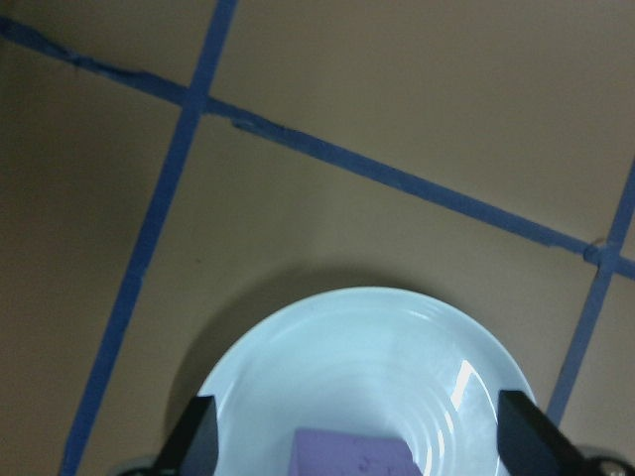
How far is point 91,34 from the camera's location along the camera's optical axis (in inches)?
9.18

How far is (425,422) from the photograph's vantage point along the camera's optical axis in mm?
255

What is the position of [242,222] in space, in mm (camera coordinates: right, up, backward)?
(-42, 8, -243)

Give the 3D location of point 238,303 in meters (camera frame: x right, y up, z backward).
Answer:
(-0.044, -0.036, -0.245)

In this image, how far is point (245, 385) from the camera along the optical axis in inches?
9.59

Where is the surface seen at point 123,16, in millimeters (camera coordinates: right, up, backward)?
(-101, 113, -234)

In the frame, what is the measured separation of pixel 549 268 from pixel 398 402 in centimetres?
11.4

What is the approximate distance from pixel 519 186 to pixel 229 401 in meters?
0.20

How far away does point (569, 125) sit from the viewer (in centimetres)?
25.7

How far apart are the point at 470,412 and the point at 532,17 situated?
0.22m

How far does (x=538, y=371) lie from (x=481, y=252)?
7.7 cm

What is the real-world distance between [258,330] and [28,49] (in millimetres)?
185

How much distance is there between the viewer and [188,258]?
241 mm

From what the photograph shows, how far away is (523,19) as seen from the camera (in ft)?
0.83

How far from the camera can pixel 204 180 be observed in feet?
0.79

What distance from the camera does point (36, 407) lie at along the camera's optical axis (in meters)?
0.24

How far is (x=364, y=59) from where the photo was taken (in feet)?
0.81

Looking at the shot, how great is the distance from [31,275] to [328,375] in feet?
0.54
